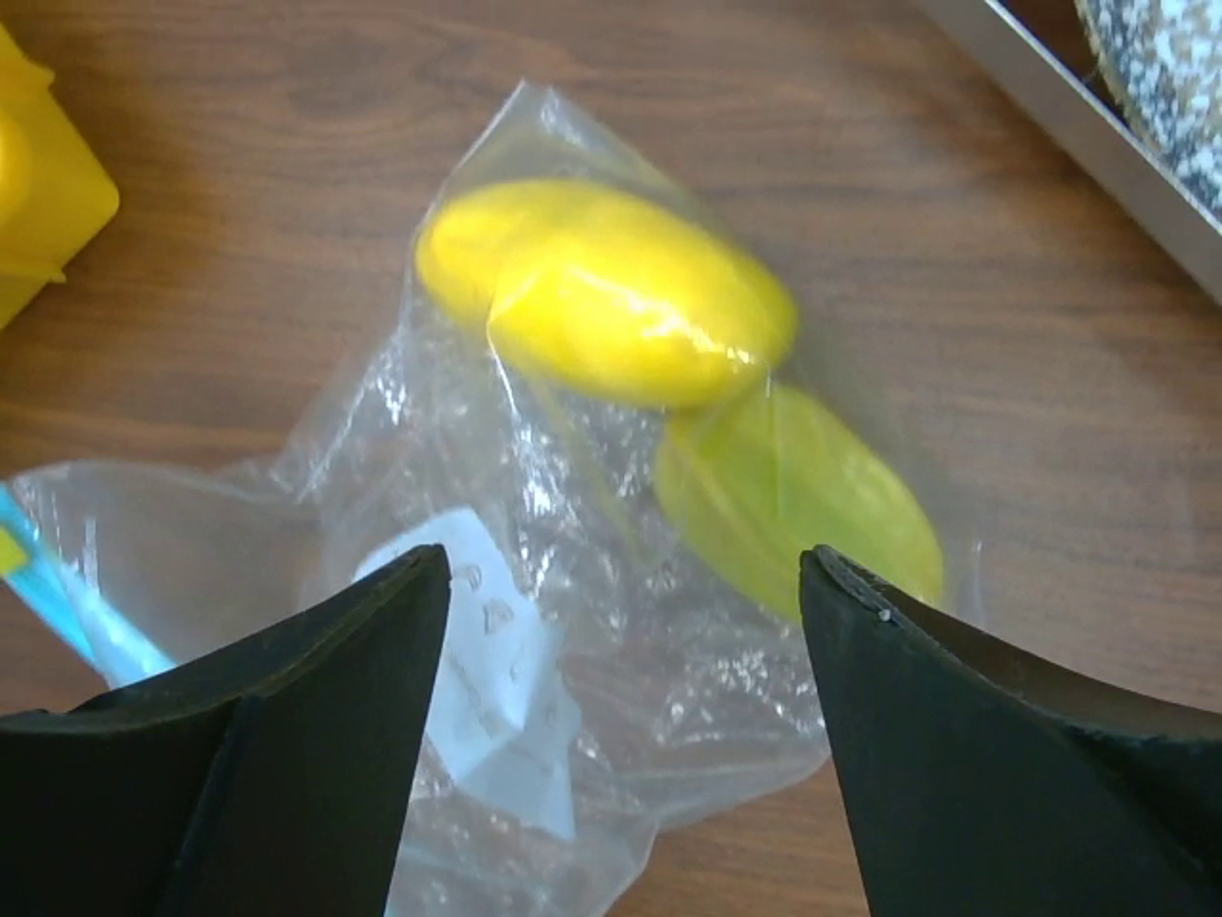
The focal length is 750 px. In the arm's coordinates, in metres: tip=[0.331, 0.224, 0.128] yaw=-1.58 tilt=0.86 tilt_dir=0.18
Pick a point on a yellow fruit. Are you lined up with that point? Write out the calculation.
Yellow fruit: pixel (596, 291)
Spot straight below the gripper: (691, 510)
Gap right in the image ≈ -0.014 m
Gap up in the image ≈ 0.060 m
Image right, in the arm's axes = (cos(yaw), sin(yaw)) = (cos(-1.58), sin(-1.58)) = (-0.009, -1.000)
Image up, in the arm's axes = (-sin(yaw), cos(yaw)) = (1.000, -0.009)
Move = gap right × image right + gap up × image up = -0.014 × (-0.009, -1.000) + 0.060 × (1.000, -0.009) = (0.060, 0.013) m
Goal = tip + move = (0.331, 0.224) + (0.060, 0.013) = (0.391, 0.237) m
Distance to move = √(0.060² + 0.013²) = 0.061 m
Lined up (within 0.02 m)? 0.061 ≥ 0.02, so no
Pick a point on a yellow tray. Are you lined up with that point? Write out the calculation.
Yellow tray: pixel (58, 191)
Spot straight below the gripper: (691, 510)
Gap right in the image ≈ -0.221 m
Gap up in the image ≈ 0.111 m
Image right, in the arm's axes = (cos(yaw), sin(yaw)) = (cos(-1.58), sin(-1.58)) = (-0.009, -1.000)
Image up, in the arm's axes = (-sin(yaw), cos(yaw)) = (1.000, -0.009)
Move = gap right × image right + gap up × image up = -0.221 × (-0.009, -1.000) + 0.111 × (1.000, -0.009) = (0.113, 0.220) m
Goal = tip + move = (0.331, 0.224) + (0.113, 0.220) = (0.444, 0.444) m
Distance to move = √(0.113² + 0.220²) = 0.247 m
Lined up (within 0.02 m)? 0.247 ≥ 0.02, so no
